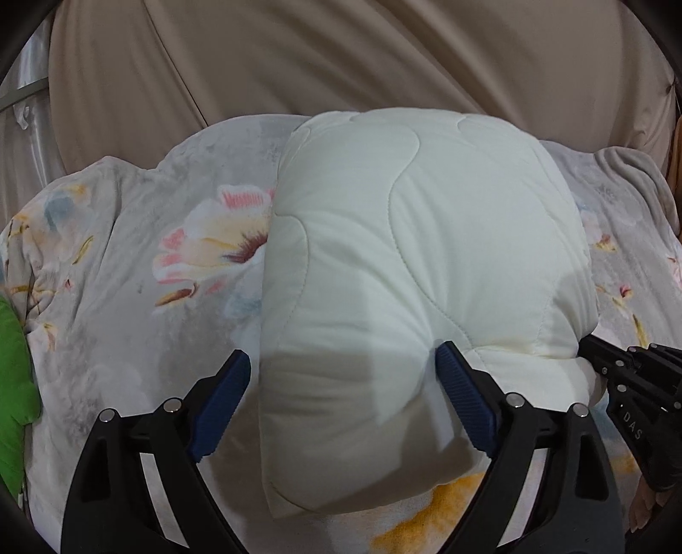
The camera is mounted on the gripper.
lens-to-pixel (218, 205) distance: 32.3 cm
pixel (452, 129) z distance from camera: 15.1 cm
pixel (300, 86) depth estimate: 37.1 cm
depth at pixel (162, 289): 25.0 cm
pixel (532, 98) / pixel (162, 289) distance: 70.3 cm
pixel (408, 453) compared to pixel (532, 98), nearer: pixel (408, 453)
